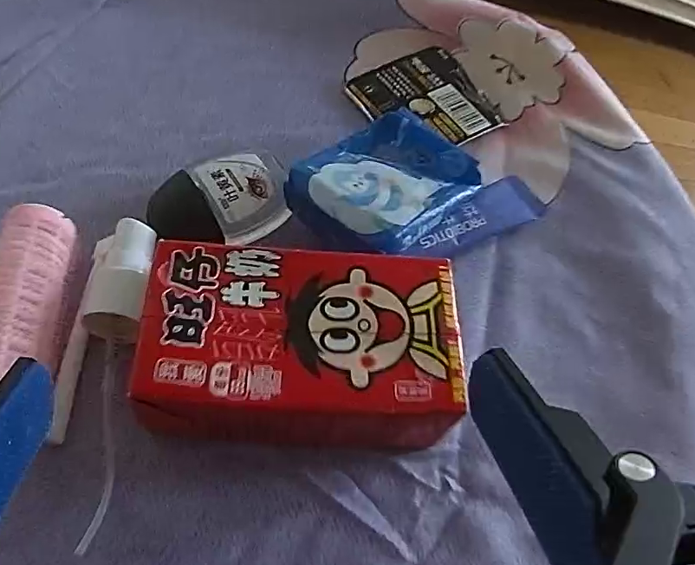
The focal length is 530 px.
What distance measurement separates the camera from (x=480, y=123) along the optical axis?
0.230m

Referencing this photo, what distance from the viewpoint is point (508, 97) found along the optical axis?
0.241 metres

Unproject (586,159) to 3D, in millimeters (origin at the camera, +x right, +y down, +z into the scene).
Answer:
(113, -53, 226)

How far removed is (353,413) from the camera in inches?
5.11

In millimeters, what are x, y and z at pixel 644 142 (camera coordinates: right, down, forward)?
(155, -65, 237)

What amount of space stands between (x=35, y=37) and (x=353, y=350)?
24.5 centimetres

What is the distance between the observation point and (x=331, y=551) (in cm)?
13.5

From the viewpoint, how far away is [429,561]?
0.136m

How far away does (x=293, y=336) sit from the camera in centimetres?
13.7

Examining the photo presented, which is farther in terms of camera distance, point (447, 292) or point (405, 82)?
point (405, 82)

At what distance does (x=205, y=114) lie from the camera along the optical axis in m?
0.217

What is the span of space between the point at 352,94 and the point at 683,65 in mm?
1743

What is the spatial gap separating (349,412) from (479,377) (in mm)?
35

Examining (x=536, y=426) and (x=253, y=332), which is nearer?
(x=536, y=426)

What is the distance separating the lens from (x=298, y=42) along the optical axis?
253mm

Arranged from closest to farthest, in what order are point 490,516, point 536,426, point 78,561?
point 536,426
point 78,561
point 490,516

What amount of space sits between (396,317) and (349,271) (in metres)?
0.019

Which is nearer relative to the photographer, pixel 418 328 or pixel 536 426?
pixel 536 426

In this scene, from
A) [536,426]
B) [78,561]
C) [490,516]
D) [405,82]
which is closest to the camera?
[536,426]

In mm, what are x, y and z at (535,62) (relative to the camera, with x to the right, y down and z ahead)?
(101, -108, 247)

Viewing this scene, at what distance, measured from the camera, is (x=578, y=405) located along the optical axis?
0.548 ft

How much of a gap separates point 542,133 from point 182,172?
16.3 cm

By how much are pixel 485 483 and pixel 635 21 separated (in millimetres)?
1923
